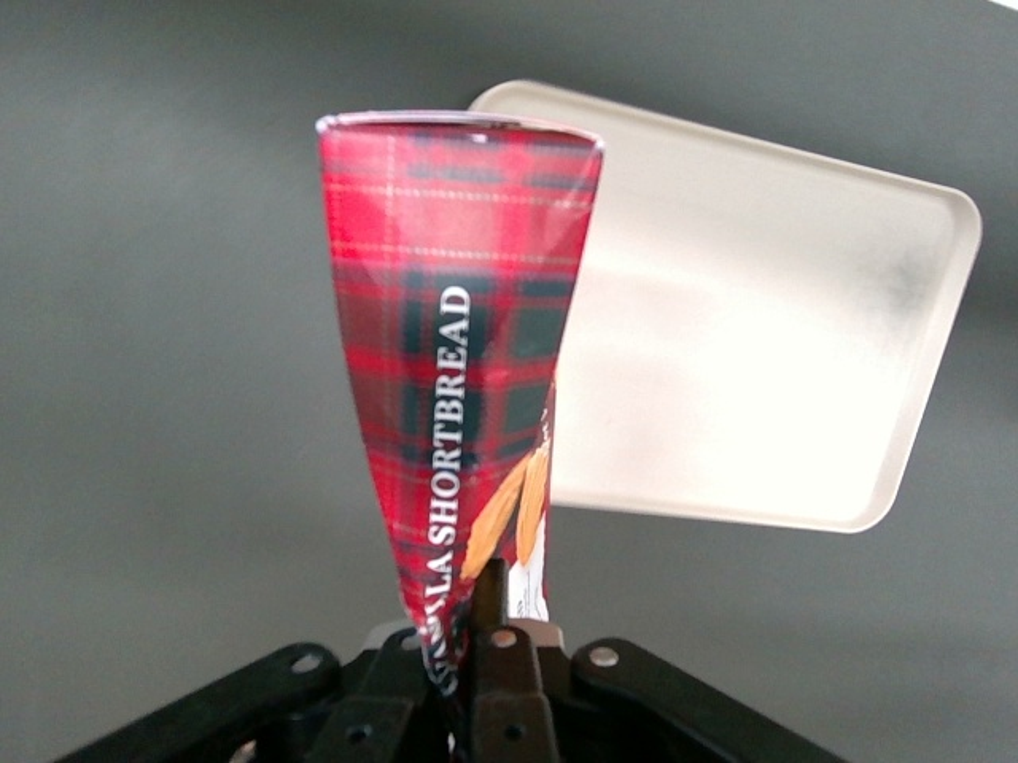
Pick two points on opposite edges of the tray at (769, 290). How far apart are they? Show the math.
True size ≈ 26.9 cm
Opposite edges: (639, 510), (735, 135)
Size in pixels = √((735 - 639)² + (510 - 135)²) = 387 px
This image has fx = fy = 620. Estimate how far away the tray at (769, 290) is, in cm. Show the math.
Depth = focal length × true size / size in pixels = 620 × 26.9 / 387 = 43.1 cm
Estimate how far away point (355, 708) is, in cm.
9.0
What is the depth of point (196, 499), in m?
0.412
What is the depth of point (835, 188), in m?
0.426
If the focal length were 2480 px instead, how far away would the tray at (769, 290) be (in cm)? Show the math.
Depth = focal length × true size / size in pixels = 2480 × 26.9 / 387 = 172.4 cm
